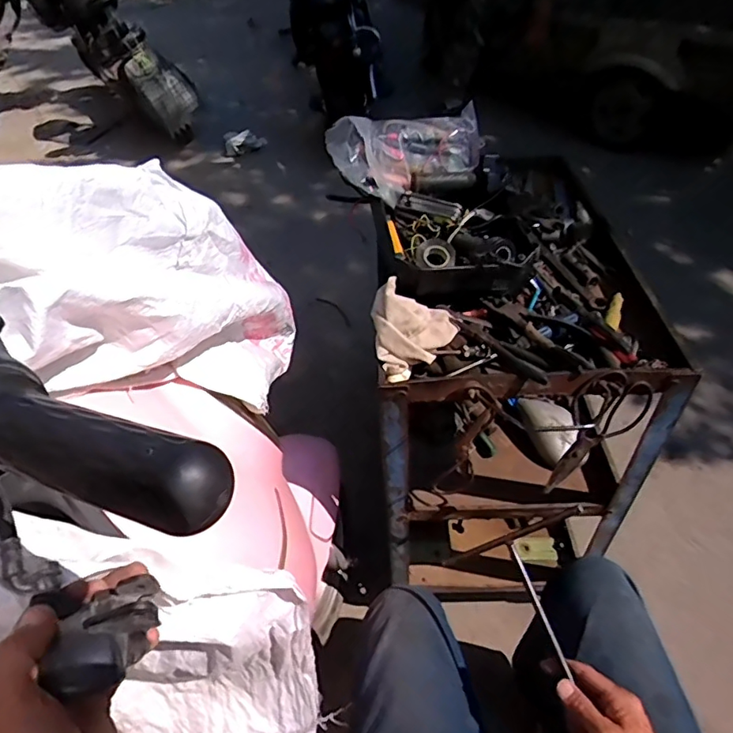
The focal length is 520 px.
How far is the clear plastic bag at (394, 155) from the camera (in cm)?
85.7
